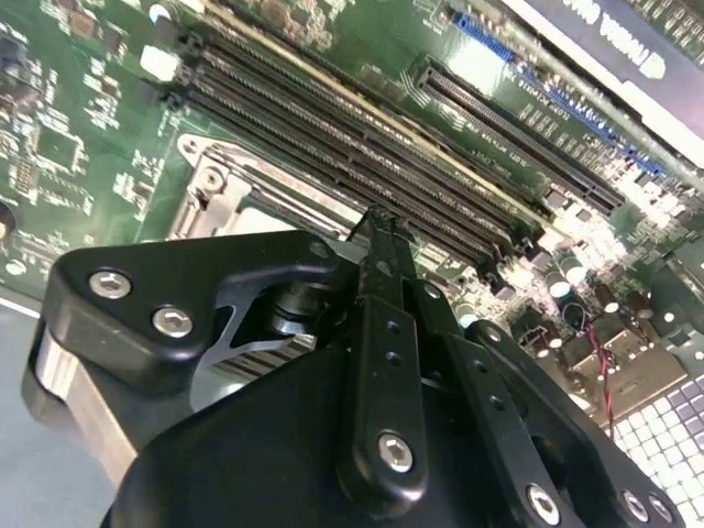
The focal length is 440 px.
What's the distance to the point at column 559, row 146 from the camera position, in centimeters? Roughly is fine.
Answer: About 16 centimeters from the camera.
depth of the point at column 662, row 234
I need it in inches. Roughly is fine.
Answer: Looks like 7 inches.
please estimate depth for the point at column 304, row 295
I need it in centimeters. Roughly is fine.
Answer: 11 centimeters, roughly.
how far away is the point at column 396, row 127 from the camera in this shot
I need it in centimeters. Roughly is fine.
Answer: The depth is 16 centimeters.
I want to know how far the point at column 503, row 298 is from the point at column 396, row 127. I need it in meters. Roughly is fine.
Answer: They're about 0.08 meters apart.
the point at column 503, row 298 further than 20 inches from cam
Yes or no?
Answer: No
